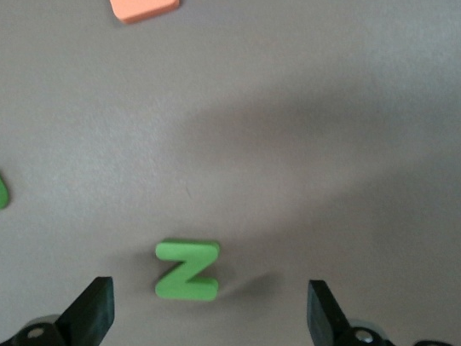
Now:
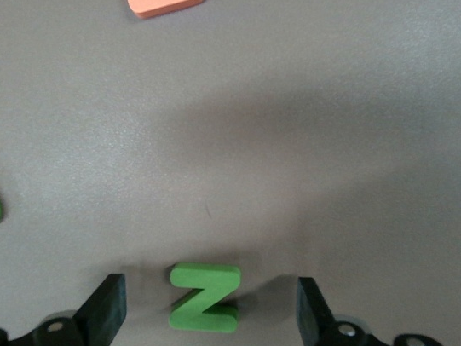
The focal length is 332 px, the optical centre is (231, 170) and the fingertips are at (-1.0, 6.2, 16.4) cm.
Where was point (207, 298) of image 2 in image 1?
[189, 270]
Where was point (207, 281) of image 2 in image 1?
[188, 254]
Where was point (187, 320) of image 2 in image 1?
[171, 290]
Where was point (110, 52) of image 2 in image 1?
[99, 53]
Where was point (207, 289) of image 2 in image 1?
[188, 261]
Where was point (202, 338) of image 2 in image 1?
[186, 307]
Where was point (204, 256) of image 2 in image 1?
[187, 232]
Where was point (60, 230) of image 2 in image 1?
[60, 212]
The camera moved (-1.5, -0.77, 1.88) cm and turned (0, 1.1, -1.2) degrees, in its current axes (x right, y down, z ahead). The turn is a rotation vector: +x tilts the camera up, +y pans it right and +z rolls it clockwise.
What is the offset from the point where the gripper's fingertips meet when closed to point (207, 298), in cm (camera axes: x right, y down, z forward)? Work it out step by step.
Match in image 1: (189, 270)
Lens distortion: small
Without the rotation = (189, 270) rotated by (0, -1.1, 1.2) degrees = (180, 269)
Shift in y = 269 - 298 = -29 px
Pixels from centre = 269 - 170 = 99 px
Depth = (focal length × move down - pixels from centre × move ahead) / shift = (332 × (-0.77) - 99 × 1.88) / (-29) = (-255.64 - 186.12) / (-29) = -441.76 / (-29) = 15.2 cm
Right of the camera = (x - centre x) × depth / focal length = (207 - 231) × 15.2 / 332 = -1.1 cm
Down from the camera = (y - centre y) × depth / focal length = (298 - 170) × 15.2 / 332 = 5.9 cm
From the fingertips = (right, down, depth) - fingertips = (-1.1, 5.9, 15.2) - (-1.0, 6.2, 16.4) = (-0.1, -0.3, -1.2) cm
Between the fingers? yes
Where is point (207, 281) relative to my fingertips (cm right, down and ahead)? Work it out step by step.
Match in image 1: (188, 254)
Lens distortion: small
Without the rotation = (188, 254) rotated by (0, -1.1, 1.2) degrees = (180, 253)
Shift in y = 253 - 281 = -28 px
Pixels from centre = 253 - 170 = 83 px
Depth = (focal length × move down - pixels from centre × move ahead) / shift = (332 × (-0.77) - 83 × 1.88) / (-28) = (-255.64 - 156.04) / (-28) = -411.68 / (-28) = 14.7 cm
Right of the camera = (x - centre x) × depth / focal length = (207 - 231) × 14.7 / 332 = -1.1 cm
Down from the camera = (y - centre y) × depth / focal length = (281 - 170) × 14.7 / 332 = 4.9 cm
From the fingertips = (right, down, depth) - fingertips = (-1.1, 4.9, 14.7) - (-1.0, 6.2, 16.4) = (-0.1, -1.3, -1.7) cm
Between the fingers? maybe
